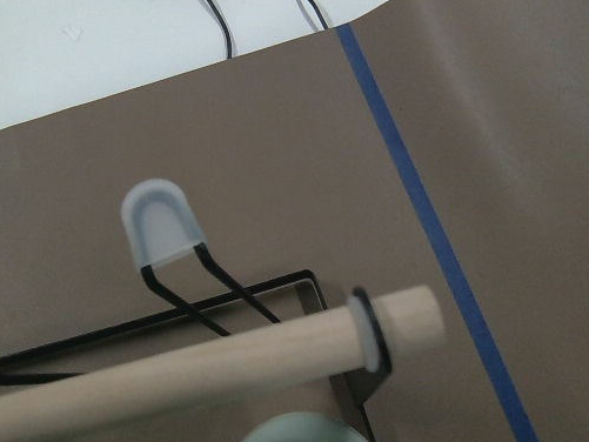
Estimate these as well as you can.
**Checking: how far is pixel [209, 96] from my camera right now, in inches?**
It's roughly 14.3 inches from the lens.

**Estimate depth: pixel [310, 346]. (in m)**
Roughly 0.116 meters from the viewpoint.

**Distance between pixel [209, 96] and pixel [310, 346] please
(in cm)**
Roughly 27.7 centimeters.

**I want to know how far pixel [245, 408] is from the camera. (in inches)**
11.2 inches.

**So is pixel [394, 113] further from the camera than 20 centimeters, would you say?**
Yep

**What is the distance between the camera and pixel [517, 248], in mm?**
Roughly 311 millimeters.

